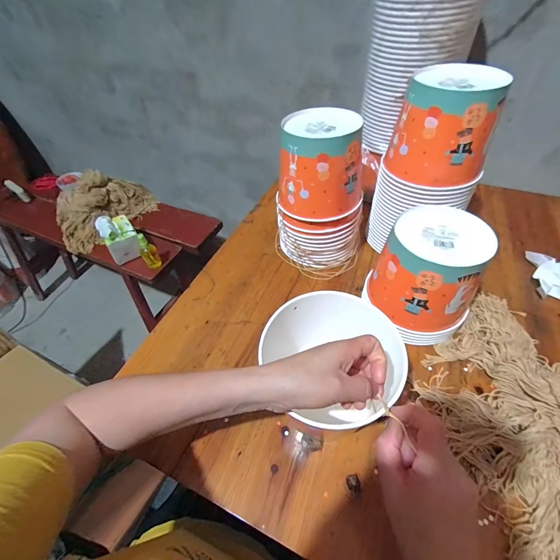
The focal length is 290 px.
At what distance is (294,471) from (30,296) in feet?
5.539

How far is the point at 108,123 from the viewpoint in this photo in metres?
1.104

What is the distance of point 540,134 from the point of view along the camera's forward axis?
0.644 m

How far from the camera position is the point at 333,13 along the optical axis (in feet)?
2.059

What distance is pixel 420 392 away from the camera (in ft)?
1.367

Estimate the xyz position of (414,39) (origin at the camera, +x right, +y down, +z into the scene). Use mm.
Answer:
(221, -395, 472)

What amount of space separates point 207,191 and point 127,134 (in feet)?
1.238

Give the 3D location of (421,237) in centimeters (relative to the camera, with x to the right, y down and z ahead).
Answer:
(20.2, -6.1, 40.9)

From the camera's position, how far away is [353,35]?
25.37 inches

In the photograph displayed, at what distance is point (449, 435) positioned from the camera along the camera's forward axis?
373mm

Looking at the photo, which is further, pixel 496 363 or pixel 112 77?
pixel 112 77

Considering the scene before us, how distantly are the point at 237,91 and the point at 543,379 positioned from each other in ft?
3.146

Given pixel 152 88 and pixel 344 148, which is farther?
pixel 152 88

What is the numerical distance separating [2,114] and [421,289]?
1968 millimetres

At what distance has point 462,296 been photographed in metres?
0.395

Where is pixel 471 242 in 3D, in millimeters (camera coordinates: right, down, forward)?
(260, -52, 391)

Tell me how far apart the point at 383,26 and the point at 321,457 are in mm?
684

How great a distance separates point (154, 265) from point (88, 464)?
0.712m

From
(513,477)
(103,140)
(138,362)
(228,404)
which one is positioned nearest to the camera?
(228,404)

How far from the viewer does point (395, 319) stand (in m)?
0.450

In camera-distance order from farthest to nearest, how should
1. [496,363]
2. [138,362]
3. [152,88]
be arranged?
[152,88] > [138,362] > [496,363]

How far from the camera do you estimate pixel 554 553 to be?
0.973 ft

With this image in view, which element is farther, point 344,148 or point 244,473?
point 344,148
